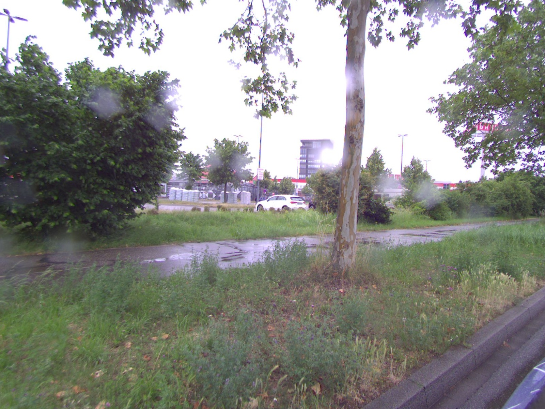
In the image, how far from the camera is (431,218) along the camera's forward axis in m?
22.9

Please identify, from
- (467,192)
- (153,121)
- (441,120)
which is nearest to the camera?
(153,121)

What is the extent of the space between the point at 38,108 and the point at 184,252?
4848 mm

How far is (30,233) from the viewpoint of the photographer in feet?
27.7

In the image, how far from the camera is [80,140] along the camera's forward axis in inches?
298

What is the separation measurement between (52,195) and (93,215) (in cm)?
95

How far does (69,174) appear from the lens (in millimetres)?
8279

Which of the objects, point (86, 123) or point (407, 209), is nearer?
point (86, 123)

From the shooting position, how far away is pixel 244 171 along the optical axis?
37.8m

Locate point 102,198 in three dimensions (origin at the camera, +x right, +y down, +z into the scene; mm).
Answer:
(-4074, -141, 8091)

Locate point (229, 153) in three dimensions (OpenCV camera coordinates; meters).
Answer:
(-4.55, -5.23, 35.89)

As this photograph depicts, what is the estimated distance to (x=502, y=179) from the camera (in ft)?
107

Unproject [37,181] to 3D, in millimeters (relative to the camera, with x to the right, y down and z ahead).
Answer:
(-5400, -518, 7777)

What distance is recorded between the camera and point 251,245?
9699 mm

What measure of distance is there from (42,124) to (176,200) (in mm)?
31827

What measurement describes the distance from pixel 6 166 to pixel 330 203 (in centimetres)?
1376

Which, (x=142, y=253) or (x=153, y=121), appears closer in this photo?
(x=142, y=253)

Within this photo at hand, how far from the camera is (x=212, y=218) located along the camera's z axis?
604 inches

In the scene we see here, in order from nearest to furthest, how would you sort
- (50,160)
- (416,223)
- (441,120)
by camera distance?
(50,160) → (441,120) → (416,223)

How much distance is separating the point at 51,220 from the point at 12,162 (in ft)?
5.22

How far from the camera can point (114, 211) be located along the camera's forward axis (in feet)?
29.3

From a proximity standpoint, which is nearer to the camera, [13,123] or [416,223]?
[13,123]

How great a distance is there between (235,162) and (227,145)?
6.45 ft
